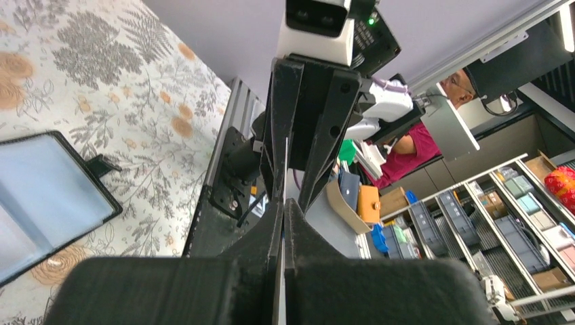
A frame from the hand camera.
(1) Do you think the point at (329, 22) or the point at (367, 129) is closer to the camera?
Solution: The point at (329, 22)
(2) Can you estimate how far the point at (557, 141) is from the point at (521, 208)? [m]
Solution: ~1.17m
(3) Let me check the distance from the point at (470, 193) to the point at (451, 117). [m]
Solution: ~3.25m
